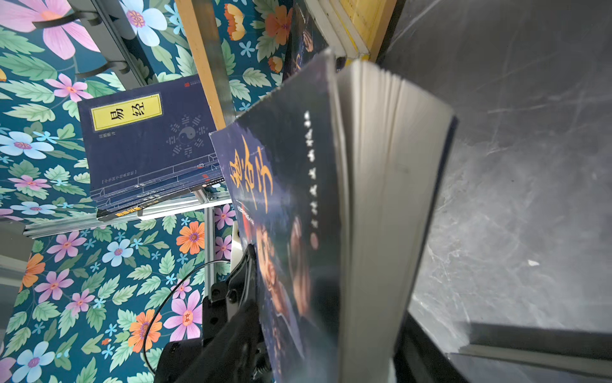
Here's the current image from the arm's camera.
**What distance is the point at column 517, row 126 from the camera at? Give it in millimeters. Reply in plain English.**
About 141 mm from the camera.

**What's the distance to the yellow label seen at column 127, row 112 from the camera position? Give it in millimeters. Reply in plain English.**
Maybe 304 mm.

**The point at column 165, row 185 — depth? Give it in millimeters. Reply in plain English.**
I'd say 291 mm.

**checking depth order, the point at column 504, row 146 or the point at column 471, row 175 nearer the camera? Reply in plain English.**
The point at column 504, row 146.

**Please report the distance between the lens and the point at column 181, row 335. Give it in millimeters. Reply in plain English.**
685 mm, roughly.

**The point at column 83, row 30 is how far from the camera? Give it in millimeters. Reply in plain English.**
Roughly 380 mm.

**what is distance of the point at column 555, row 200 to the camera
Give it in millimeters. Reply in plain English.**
129 mm or so.

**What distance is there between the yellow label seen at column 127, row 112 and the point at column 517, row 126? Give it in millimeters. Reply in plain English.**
437 mm

